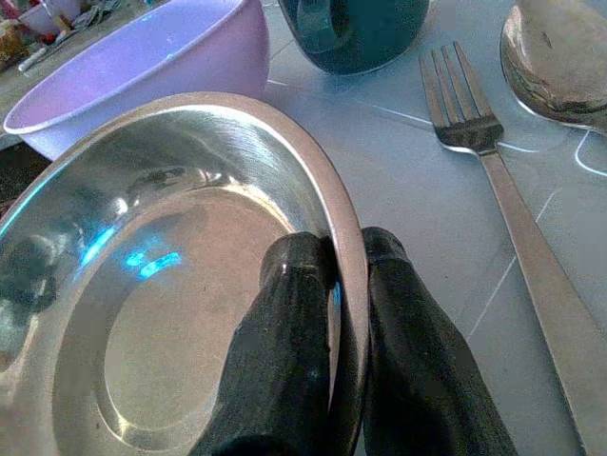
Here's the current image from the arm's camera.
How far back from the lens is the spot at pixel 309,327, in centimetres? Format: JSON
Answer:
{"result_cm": 6.4}
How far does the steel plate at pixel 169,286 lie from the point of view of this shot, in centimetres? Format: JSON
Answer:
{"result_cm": 14.4}
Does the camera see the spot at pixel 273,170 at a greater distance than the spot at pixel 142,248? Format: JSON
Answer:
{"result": false}
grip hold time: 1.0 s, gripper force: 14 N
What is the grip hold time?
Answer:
1.0 s
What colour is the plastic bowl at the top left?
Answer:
The plastic bowl is light purple.
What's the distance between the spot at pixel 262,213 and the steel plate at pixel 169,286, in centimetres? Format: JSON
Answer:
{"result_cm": 4.5}
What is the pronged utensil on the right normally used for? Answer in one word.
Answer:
Eating
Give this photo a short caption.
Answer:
Gripper holding a metal dish's rim
